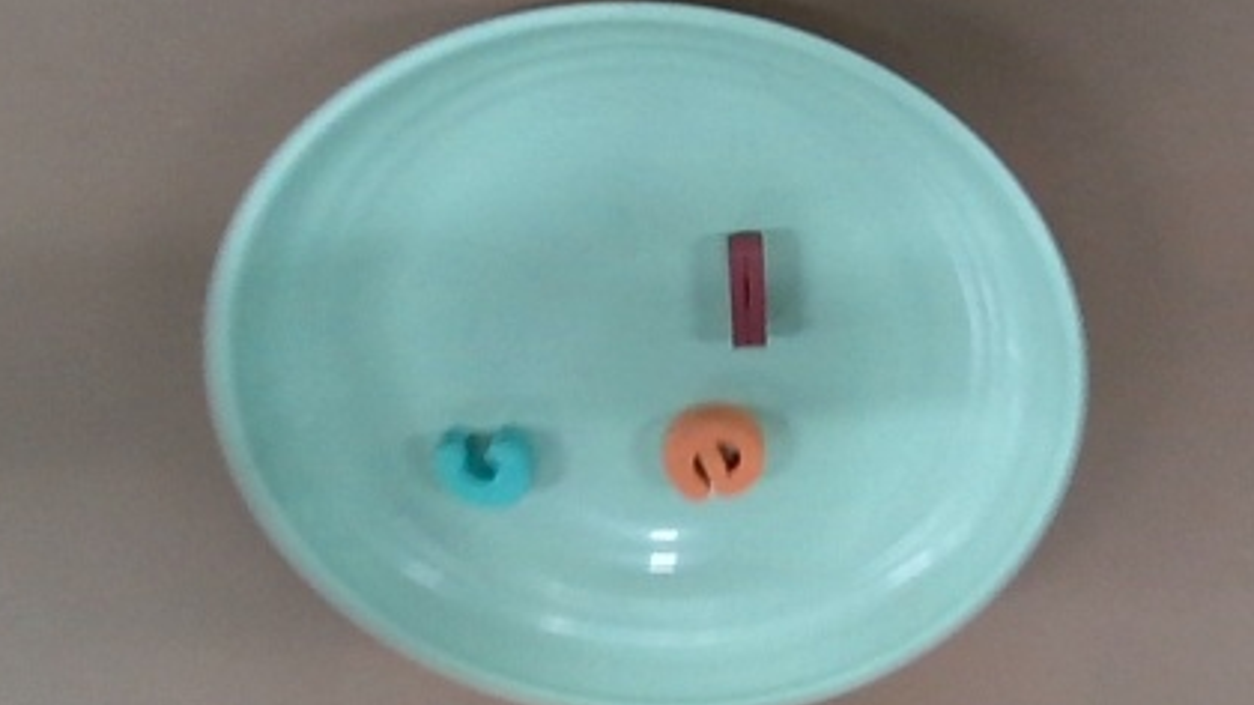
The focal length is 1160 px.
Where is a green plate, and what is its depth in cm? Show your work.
Position in the image: (464, 201)
Endpoints: (207, 362), (1085, 362)
Size in the image = 1085 - 207 = 878 px
Actual size: about 19.3 cm
Depth = focal length * actual size / size in the image = 1160 * 19.3 / 878 = 25.5 cm
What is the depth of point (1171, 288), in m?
0.27
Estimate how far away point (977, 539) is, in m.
0.29
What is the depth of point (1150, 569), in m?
0.32
